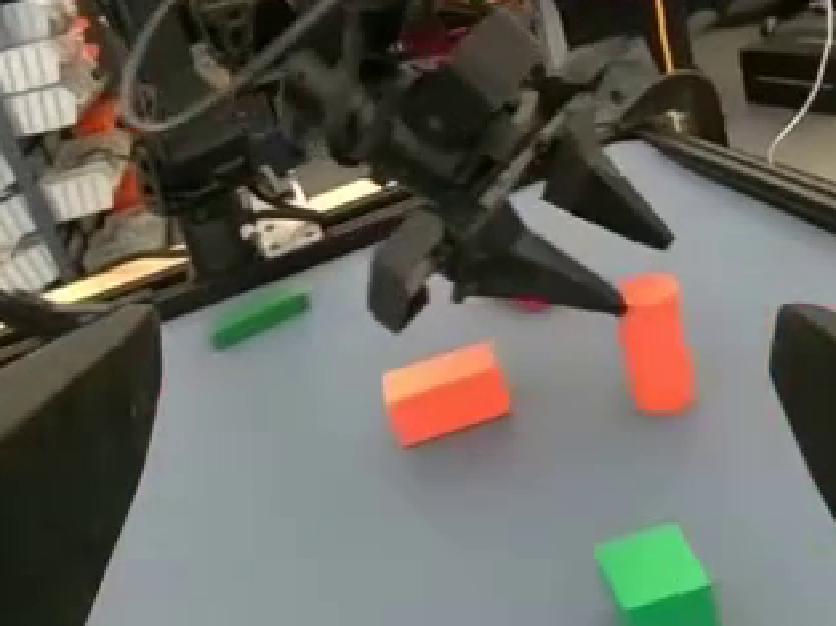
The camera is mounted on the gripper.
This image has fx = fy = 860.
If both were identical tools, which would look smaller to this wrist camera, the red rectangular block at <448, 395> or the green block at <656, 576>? the red rectangular block
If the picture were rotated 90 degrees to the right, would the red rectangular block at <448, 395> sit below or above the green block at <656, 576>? above
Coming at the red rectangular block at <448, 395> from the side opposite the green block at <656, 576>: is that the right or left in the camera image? left
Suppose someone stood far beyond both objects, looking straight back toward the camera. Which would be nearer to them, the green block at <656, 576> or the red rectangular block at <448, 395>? the red rectangular block
